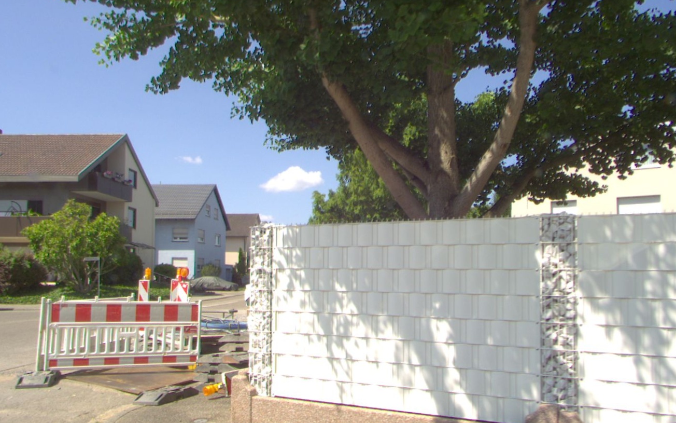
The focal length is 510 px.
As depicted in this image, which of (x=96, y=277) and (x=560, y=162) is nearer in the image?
(x=560, y=162)

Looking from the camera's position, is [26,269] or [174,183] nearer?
[26,269]

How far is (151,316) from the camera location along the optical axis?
7.60m

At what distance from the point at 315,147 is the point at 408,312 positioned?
14.6 ft

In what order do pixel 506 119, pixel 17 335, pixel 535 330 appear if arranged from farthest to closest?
pixel 17 335
pixel 506 119
pixel 535 330

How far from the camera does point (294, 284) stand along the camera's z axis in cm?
496

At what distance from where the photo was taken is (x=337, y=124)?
16.0 ft

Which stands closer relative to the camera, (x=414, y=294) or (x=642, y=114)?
(x=414, y=294)

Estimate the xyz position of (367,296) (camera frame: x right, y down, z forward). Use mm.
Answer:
(270, 743, 4596)

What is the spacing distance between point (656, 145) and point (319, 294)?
4073 mm

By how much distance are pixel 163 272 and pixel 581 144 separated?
36149 millimetres

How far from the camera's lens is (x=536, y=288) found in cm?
400

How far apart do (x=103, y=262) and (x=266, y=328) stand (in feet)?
81.4

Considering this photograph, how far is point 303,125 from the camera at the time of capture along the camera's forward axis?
5016mm

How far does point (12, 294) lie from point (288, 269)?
24.6m

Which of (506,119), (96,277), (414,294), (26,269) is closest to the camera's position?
(414,294)

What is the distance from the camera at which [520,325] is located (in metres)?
4.00

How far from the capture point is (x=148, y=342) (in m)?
9.91

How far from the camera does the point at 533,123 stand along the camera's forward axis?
24.4ft

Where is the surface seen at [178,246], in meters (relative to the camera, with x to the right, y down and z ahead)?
(-15.60, 3.36, 50.10)

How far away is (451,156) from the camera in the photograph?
5850 millimetres

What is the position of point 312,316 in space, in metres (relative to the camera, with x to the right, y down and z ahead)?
(-0.24, 0.97, 4.82)

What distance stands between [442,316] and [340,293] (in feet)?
3.26
